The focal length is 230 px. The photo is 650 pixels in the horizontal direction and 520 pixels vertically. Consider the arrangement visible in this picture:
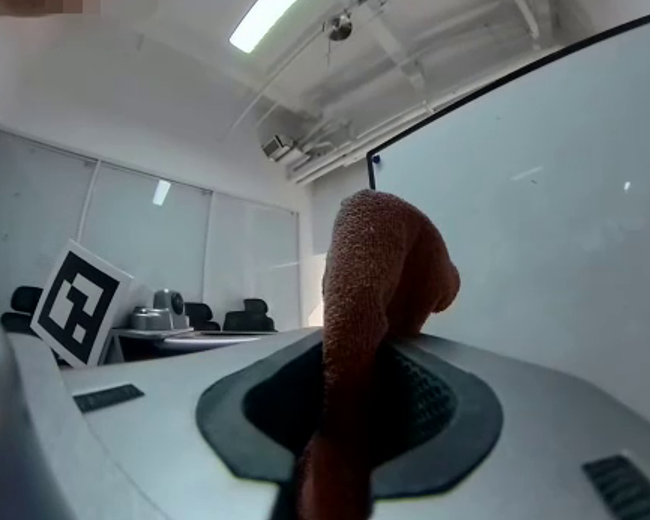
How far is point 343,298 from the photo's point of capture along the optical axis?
0.297 ft

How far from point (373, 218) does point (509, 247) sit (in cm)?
43.5

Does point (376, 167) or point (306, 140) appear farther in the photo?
point (306, 140)

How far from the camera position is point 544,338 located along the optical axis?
309mm

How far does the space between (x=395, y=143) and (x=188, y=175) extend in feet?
7.908

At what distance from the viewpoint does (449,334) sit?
47.2 cm

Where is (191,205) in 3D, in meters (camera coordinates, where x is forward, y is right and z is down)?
(2.239, -1.441, -0.537)

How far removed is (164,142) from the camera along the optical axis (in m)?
2.005

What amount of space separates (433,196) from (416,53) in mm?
2425

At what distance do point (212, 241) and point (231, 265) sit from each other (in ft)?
1.095

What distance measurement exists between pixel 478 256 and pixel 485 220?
79 mm

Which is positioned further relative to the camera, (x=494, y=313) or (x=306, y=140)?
(x=306, y=140)

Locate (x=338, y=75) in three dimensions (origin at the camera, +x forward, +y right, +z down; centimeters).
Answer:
(220.4, 11.2, -221.9)

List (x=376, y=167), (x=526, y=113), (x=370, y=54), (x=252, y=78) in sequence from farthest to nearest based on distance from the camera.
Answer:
(x=252, y=78) → (x=370, y=54) → (x=376, y=167) → (x=526, y=113)

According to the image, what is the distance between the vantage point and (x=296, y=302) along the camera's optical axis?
3.009 meters

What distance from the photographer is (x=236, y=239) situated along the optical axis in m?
2.546

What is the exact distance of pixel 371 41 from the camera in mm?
1677

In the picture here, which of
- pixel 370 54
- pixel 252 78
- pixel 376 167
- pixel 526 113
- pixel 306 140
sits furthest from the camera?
pixel 306 140

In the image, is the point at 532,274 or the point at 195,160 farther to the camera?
the point at 195,160

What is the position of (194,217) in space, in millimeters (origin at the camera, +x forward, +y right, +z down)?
(2251, -1394, -410)

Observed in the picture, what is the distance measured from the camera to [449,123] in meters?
0.454

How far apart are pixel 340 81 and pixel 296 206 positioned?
1.800 meters

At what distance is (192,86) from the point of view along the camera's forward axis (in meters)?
2.152
